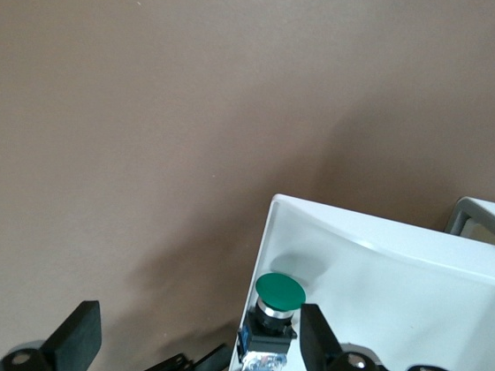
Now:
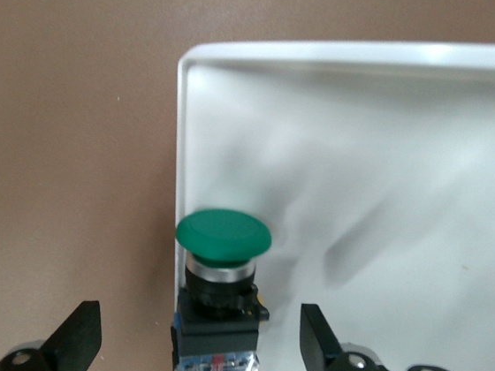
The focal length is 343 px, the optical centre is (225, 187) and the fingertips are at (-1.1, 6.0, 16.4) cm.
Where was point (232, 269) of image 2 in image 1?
[282, 312]
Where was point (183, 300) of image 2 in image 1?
[251, 320]
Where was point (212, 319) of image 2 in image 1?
[267, 334]
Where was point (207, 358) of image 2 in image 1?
[260, 353]
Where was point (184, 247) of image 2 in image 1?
[257, 293]
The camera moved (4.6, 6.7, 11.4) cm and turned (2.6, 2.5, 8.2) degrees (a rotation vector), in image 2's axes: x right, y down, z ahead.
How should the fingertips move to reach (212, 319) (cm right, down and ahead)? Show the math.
In image 1: (267, 334)
Lens distortion: small
Corrected for the turn = (267, 334) rotated by (-2.6, -2.5, -8.2) degrees = (275, 345)
Parallax in x = 275 − 212 = 63 px
Pixels from centre = 275 − 225 = 50 px
Depth = (focal length × move right − pixels from centre × move ahead) / parallax = (343 × 4.6 − 50 × 11.4) / 63 = (1577.8 − 570) / 63 = 1007.8 / 63 = 16.0 cm
Right of the camera = (x − centre x) × depth / focal length = (212 − 225) × 16.0 / 343 = -0.6 cm
Down from the camera = (y − centre y) × depth / focal length = (319 − 187) × 16.0 / 343 = 6.2 cm
Offset = (right, down, depth) − fingertips = (-0.6, 6.2, 16.0) − (-1.1, 6.0, 16.4) = (0.5, 0.2, -0.4) cm
If I closed now, would that point be between the fingertips? yes
